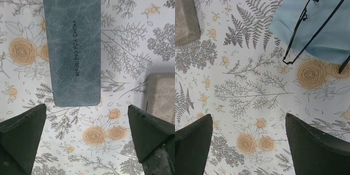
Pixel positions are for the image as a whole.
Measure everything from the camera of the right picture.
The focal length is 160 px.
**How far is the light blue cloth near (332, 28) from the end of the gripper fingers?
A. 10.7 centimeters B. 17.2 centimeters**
B.

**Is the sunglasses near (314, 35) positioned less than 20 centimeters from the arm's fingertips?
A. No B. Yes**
B.

